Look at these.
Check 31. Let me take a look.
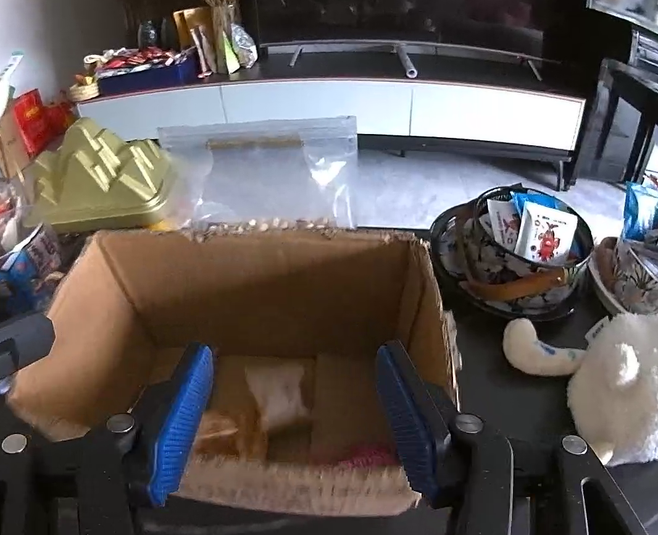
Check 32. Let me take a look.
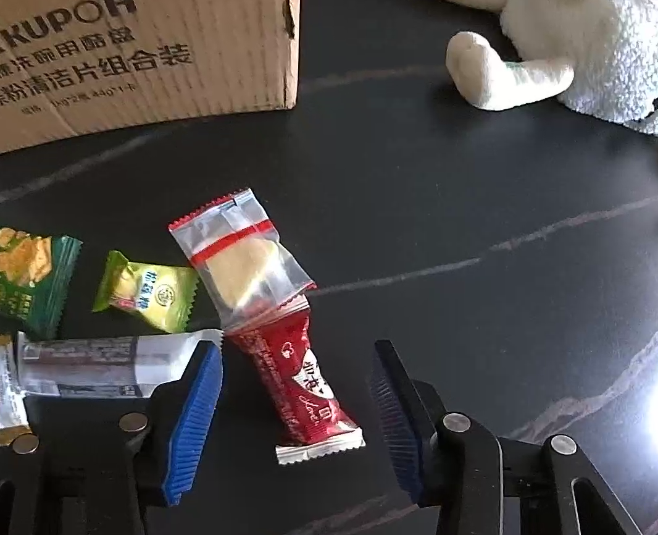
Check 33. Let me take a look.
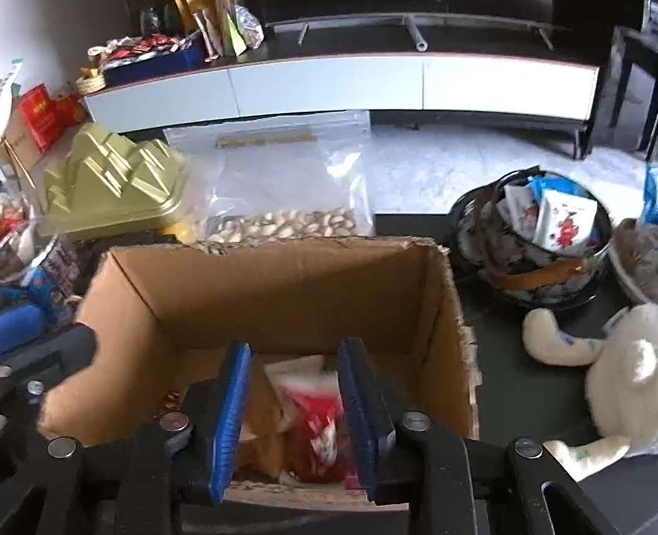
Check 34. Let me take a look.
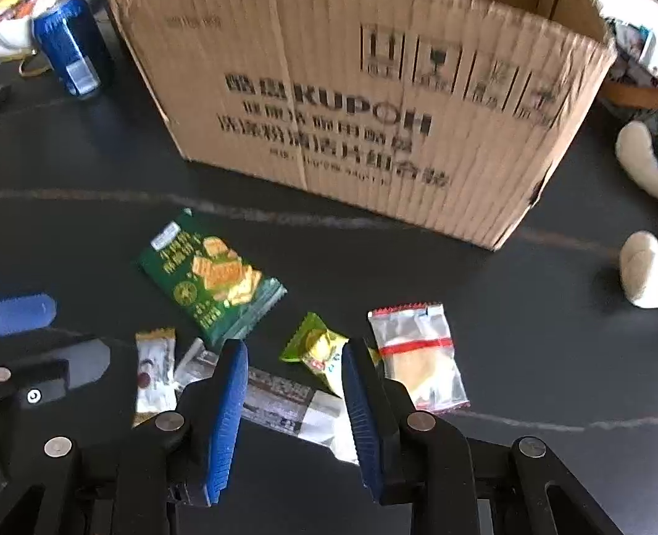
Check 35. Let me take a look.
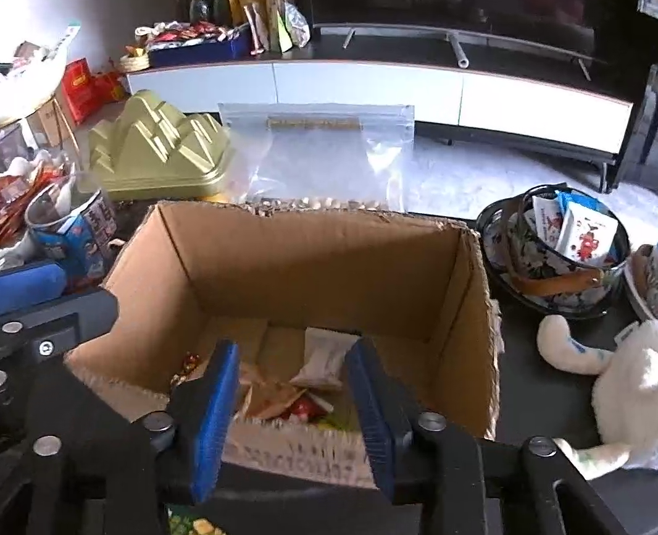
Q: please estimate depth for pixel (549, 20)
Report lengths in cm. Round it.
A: 106 centimetres
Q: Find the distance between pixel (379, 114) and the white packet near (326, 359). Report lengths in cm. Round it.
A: 23 centimetres
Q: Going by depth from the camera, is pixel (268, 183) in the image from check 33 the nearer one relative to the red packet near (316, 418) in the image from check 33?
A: no
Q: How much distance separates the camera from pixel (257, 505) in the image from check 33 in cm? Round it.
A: 26 centimetres
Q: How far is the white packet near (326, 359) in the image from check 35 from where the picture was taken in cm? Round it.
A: 32 centimetres
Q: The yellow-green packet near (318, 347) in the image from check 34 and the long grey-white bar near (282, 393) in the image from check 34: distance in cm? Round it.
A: 3 centimetres
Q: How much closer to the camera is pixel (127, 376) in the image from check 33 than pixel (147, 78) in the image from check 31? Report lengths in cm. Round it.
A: 88 centimetres
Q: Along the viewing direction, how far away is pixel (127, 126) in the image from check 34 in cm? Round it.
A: 29 centimetres
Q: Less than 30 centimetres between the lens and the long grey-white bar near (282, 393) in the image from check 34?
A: yes
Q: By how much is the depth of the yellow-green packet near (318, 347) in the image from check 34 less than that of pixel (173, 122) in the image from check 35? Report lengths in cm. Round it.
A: 20 centimetres
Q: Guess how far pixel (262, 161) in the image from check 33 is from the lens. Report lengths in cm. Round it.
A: 35 centimetres
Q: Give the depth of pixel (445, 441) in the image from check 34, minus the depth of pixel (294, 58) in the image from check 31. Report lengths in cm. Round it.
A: -118 centimetres
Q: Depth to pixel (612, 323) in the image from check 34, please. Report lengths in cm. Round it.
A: 20 centimetres
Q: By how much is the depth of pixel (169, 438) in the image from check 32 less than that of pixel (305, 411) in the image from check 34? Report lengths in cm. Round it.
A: 10 centimetres
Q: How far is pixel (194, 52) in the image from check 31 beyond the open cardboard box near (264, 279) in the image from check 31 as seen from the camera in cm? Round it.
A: 91 centimetres
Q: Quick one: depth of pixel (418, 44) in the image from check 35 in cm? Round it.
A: 123 centimetres
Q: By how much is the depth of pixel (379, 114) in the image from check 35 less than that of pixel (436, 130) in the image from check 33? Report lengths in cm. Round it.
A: 105 centimetres
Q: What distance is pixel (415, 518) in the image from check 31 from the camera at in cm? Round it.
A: 24 centimetres
